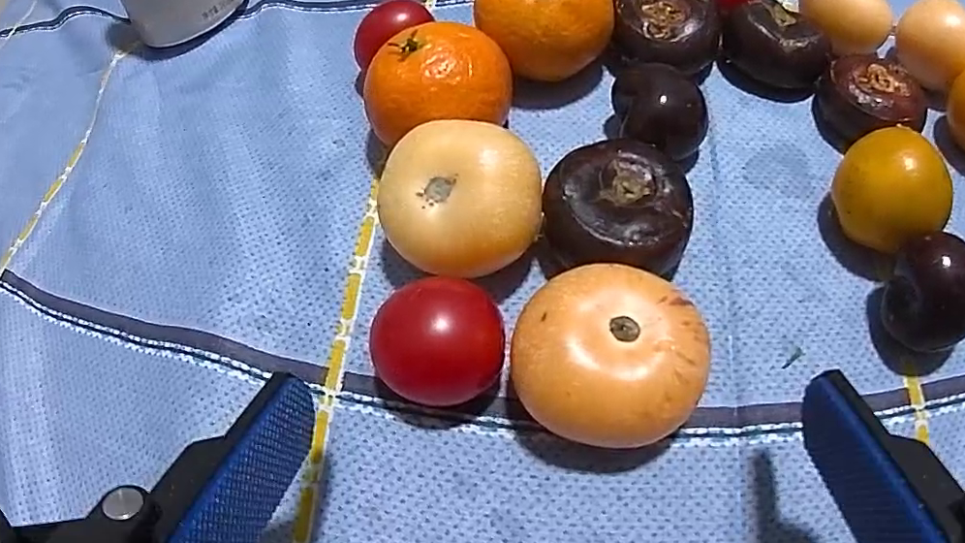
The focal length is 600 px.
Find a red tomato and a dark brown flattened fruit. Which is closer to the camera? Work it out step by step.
Red tomato: at (437, 340), depth ≈ 12.3 cm
Dark brown flattened fruit: at (619, 205), depth ≈ 15.1 cm
Comparison: 12.3 < 15.1
Closer to the camera: red tomato
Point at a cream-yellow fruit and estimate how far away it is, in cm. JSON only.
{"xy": [461, 197], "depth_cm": 14.2}
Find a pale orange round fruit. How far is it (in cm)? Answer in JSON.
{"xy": [611, 355], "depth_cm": 11.8}
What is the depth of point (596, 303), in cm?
12.4
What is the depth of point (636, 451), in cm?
13.3
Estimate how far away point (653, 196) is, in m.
0.15
